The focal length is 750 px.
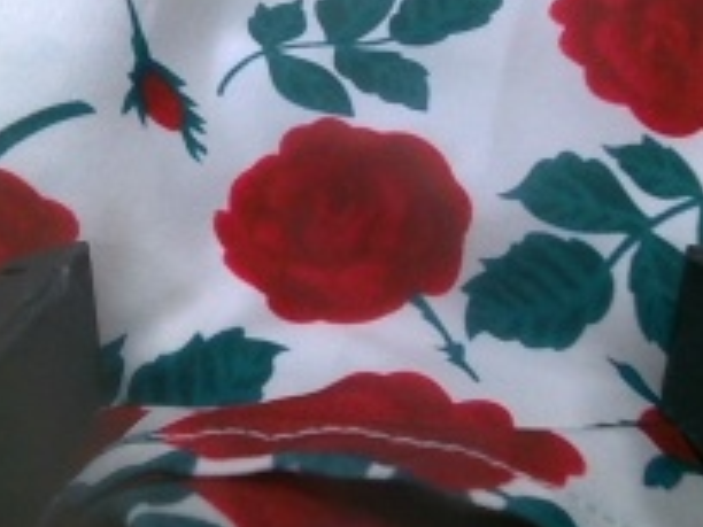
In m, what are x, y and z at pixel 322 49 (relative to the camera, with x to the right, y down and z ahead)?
(-0.005, -0.033, 0.115)

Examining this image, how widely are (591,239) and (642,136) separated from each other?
1.8 centimetres

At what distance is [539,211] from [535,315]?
0.045ft

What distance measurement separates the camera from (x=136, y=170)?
0.100 m

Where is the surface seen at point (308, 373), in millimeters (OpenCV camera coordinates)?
(-5, 13, 92)

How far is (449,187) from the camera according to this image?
0.100 meters

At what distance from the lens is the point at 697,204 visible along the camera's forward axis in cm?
10.0

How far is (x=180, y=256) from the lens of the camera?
98 millimetres

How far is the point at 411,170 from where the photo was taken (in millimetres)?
101

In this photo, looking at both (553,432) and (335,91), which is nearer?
(553,432)

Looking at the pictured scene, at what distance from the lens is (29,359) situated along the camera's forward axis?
75 mm

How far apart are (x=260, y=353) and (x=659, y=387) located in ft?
0.160

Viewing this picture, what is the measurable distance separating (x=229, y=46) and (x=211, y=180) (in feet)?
0.082

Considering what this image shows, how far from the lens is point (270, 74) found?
0.369ft

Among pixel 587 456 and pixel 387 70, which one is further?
pixel 387 70

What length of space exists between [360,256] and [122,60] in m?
0.043

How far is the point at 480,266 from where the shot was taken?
0.097 metres

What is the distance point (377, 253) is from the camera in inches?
3.87

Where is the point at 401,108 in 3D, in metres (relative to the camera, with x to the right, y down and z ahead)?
(0.007, -0.022, 0.108)

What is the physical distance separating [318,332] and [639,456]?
40 mm

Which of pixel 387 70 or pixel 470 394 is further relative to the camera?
pixel 387 70
